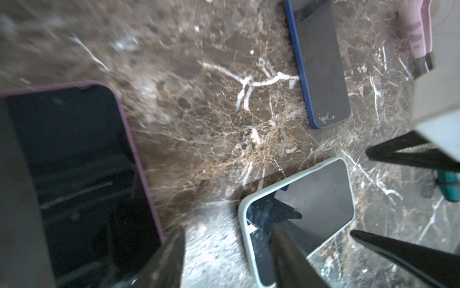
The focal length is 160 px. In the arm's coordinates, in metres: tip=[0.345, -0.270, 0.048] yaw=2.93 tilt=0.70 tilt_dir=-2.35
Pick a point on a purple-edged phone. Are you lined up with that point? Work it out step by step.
Purple-edged phone: at (82, 234)
Going straight down, the gripper lands at: (206, 217)
Gap right in the picture ≈ -0.075 m
Gap up in the picture ≈ 0.003 m
Picture right, in the arm's axes = (cos(yaw), sin(yaw)) = (cos(2.93), sin(2.93)) = (-0.978, 0.210)
Picture up, in the arm's axes = (-sin(yaw), cos(yaw)) = (-0.210, -0.978)
Move = gap right × picture right + gap up × picture up = -0.075 × (-0.978, 0.210) + 0.003 × (-0.210, -0.978) = (0.073, -0.019) m
Goal = tip + move = (0.345, -0.270) + (0.073, -0.019) = (0.418, -0.289) m
Distance to move = √(0.073² + (-0.019)²) = 0.075 m
Lined up (within 0.02 m)? 0.075 ≥ 0.02, so no
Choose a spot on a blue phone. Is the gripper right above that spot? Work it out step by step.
Blue phone: at (310, 18)
Going straight down, the gripper lands at: (206, 217)
Gap right in the picture ≈ 0.116 m
Gap up in the picture ≈ 0.194 m
Picture right, in the arm's axes = (cos(yaw), sin(yaw)) = (cos(2.93), sin(2.93)) = (-0.978, 0.210)
Picture up, in the arm's axes = (-sin(yaw), cos(yaw)) = (-0.210, -0.978)
Move = gap right × picture right + gap up × picture up = 0.116 × (-0.978, 0.210) + 0.194 × (-0.210, -0.978) = (-0.154, -0.165) m
Goal = tip + move = (0.345, -0.270) + (-0.154, -0.165) = (0.191, -0.435) m
Distance to move = √((-0.154)² + (-0.165)²) = 0.226 m
Lined up (within 0.02 m)? 0.226 ≥ 0.02, so no
